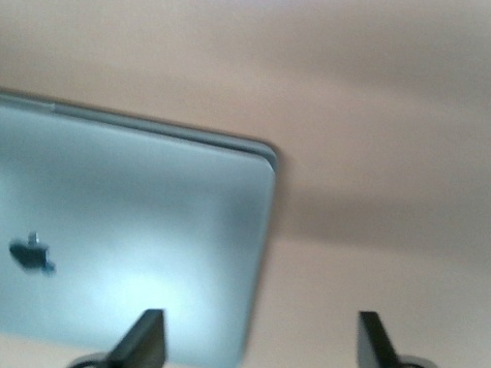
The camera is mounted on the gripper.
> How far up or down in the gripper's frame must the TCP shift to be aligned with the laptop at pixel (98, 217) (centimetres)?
Up 2.6 cm.
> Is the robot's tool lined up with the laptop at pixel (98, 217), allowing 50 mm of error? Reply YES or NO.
NO.
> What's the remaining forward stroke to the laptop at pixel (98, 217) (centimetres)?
9.1 cm.
